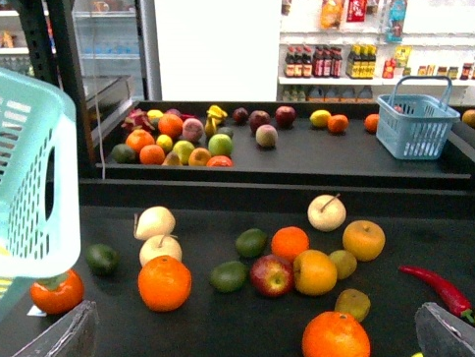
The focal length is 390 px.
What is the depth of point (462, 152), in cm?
128.9
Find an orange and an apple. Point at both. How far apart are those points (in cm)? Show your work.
Orange: at (336, 342), depth ≈ 55.8 cm
Apple: at (271, 270), depth ≈ 71.9 cm
Gap across the image ≈ 11.2 cm
Depth gap = 71.9 - 55.8 = 16.1 cm
Total distance = √(gap across the image² + depth gap²) = √(11.2² + 16.1²) = 19.6 cm
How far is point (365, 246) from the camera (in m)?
0.818
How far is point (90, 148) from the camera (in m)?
1.065
